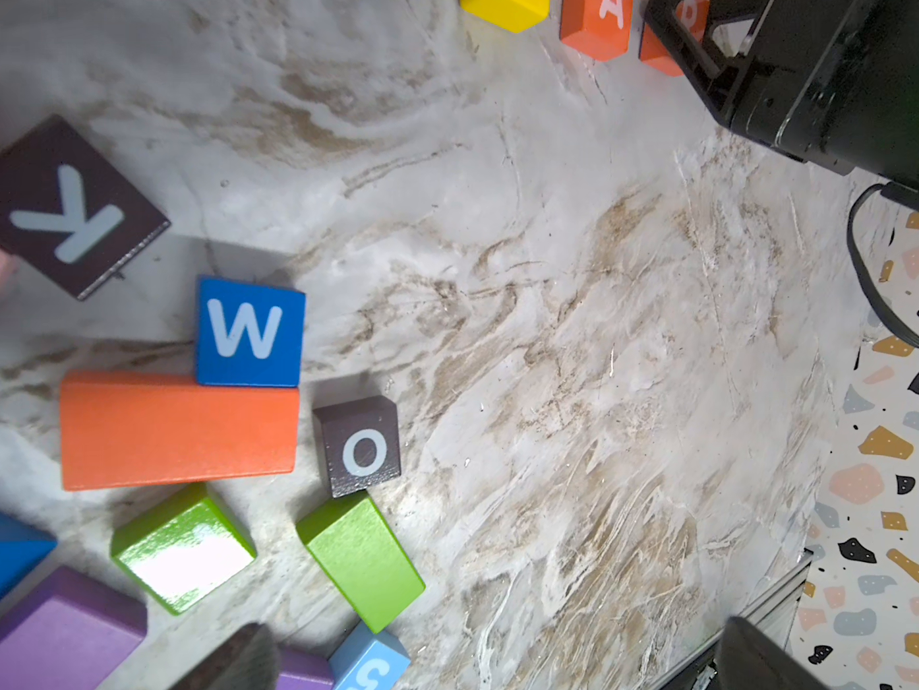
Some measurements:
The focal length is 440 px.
Question: How much should the hand move up or down, in its own frame, to line up with the yellow cube seen at [502, 8], in centimeters?
Answer: Up: 13.2 cm.

Question: Is the gripper more to the left than the long green block seen at [349, 539] is? (Y/N)
Answer: N.

Question: please estimate depth for the long green block seen at [349, 539]
Report lengths in centimeters.
Answer: Around 17.6 cm.

Question: What's the lateral misalignment of the yellow cube seen at [502, 8] relative to the jaws, in centimeters?
Answer: Right: 0.2 cm.

